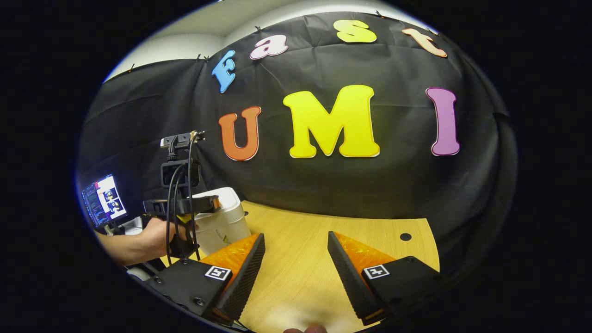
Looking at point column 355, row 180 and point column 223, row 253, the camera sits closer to point column 223, row 253.
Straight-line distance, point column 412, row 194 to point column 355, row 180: 272 mm.
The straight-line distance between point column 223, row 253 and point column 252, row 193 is 750 mm.
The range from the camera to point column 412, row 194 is 471 mm.
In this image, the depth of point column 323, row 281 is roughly 337 mm.
